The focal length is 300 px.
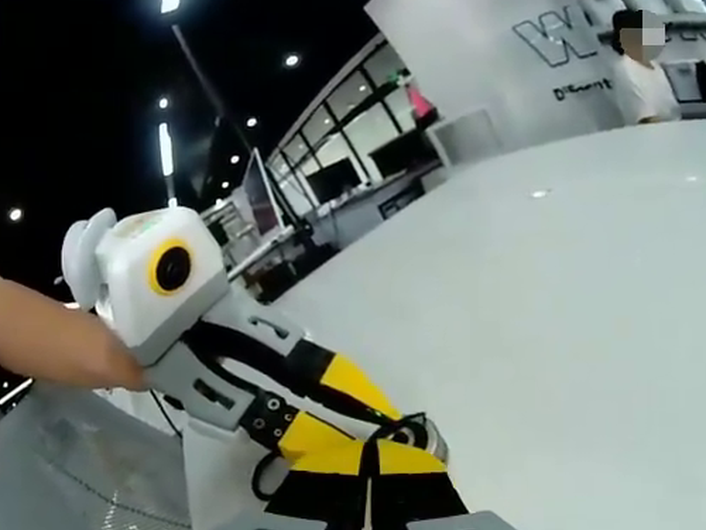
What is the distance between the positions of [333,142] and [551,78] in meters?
2.985

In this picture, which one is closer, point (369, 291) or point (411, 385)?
point (411, 385)

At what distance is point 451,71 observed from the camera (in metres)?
1.960

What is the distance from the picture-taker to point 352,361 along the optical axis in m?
0.258

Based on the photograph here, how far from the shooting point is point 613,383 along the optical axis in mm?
98

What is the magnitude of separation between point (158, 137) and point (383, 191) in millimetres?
2514

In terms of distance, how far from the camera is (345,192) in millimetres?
2640

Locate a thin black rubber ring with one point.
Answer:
[408, 428]

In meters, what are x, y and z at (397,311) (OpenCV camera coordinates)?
(0.045, 0.047, 0.299)

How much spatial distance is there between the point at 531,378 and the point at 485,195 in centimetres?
48.3

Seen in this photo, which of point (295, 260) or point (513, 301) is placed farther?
point (295, 260)

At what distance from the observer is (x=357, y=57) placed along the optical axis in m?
2.869

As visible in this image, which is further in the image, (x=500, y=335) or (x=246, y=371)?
(x=246, y=371)

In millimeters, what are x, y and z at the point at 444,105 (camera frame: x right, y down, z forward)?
(729, -1341, 2148)

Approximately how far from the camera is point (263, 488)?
6.16 inches

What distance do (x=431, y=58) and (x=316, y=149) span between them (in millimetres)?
2486

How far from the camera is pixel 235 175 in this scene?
4.522 metres

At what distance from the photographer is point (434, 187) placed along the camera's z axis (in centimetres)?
209.8
